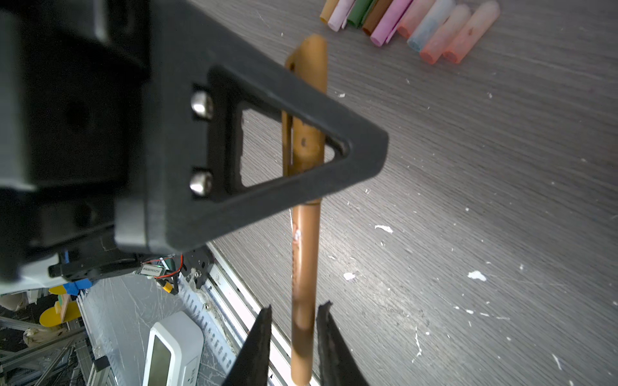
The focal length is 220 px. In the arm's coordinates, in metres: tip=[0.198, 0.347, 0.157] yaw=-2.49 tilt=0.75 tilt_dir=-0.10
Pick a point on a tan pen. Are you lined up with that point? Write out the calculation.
Tan pen: at (304, 261)
Going straight down, the gripper lands at: (293, 318)
Error right in the image ≈ 0.008 m
Error up in the image ≈ 0.025 m
Image right, in the arm's axes = (cos(yaw), sin(yaw)) = (cos(-2.49), sin(-2.49)) = (-0.795, -0.606)
Image up, in the arm's axes = (-sin(yaw), cos(yaw)) = (0.606, -0.795)
Move = error right · image right + error up · image up = 0.008 · (-0.795, -0.606) + 0.025 · (0.606, -0.795) = (0.009, -0.025) m
Target = tip + move = (0.198, 0.347) + (0.009, -0.025) = (0.207, 0.322) m
Length of the move = √(0.009² + (-0.025)²) = 0.027 m
Lined up (within 0.02 m)? 0.027 ≥ 0.02, so no
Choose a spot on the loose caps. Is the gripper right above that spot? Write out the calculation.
Loose caps: at (411, 23)
Going straight down, the gripper lands at: (293, 318)
Error right in the image ≈ 0.036 m
Error up in the image ≈ 0.188 m
Image right, in the arm's axes = (cos(yaw), sin(yaw)) = (cos(-2.49), sin(-2.49)) = (-0.795, -0.606)
Image up, in the arm's axes = (-sin(yaw), cos(yaw)) = (0.606, -0.795)
Move = error right · image right + error up · image up = 0.036 · (-0.795, -0.606) + 0.188 · (0.606, -0.795) = (0.085, -0.171) m
Target = tip + move = (0.198, 0.347) + (0.085, -0.171) = (0.283, 0.176) m
Length of the move = √(0.085² + (-0.171)²) = 0.191 m
Lined up (within 0.02 m)? 0.191 ≥ 0.02, so no
